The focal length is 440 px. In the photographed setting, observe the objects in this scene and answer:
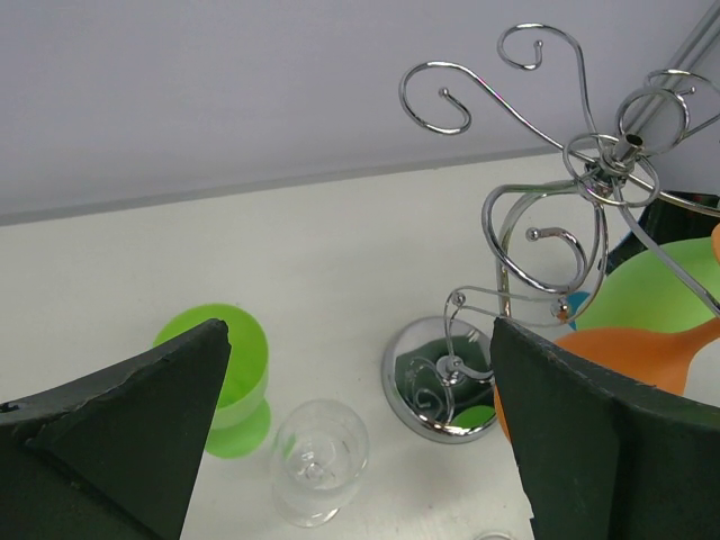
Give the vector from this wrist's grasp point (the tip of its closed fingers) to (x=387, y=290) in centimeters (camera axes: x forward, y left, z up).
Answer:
(41.6, -3.4, -0.3)

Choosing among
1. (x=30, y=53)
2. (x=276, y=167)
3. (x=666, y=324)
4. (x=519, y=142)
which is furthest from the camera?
(x=519, y=142)

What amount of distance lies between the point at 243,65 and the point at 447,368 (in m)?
0.417

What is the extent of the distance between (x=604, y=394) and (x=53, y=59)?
0.555 metres

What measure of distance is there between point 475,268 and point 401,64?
0.288 m

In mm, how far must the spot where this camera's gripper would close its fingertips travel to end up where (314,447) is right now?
163

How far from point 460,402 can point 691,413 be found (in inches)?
16.79

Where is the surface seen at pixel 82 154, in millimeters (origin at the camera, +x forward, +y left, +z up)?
(530, 338, 146)

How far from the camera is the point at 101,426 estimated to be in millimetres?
77

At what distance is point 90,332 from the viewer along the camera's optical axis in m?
0.478

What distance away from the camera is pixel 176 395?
0.107 metres

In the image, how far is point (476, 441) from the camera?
472mm

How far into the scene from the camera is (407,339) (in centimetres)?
51.5

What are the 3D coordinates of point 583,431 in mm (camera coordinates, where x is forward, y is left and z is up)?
(87, -44, -31)

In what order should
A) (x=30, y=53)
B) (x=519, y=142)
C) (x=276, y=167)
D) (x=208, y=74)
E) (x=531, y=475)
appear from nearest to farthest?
1. (x=531, y=475)
2. (x=30, y=53)
3. (x=208, y=74)
4. (x=276, y=167)
5. (x=519, y=142)

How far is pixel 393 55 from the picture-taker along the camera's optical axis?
560 millimetres

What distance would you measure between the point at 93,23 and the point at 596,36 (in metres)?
0.653

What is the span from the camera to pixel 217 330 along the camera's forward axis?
13.7 centimetres

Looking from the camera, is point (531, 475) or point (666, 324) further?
point (666, 324)

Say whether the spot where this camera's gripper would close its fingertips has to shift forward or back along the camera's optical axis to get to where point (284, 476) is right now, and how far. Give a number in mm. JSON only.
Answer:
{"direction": "forward", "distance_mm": 120}

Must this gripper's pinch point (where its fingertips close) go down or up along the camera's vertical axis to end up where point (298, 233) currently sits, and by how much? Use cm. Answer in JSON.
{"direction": "up", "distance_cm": 7.4}

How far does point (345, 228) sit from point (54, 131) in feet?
1.189

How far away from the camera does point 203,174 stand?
2.027 feet

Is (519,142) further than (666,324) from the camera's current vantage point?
Yes

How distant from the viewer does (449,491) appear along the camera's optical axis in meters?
0.439

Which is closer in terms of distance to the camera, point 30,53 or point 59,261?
point 30,53

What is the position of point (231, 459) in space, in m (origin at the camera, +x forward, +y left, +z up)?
(0.426, 0.126, -0.180)
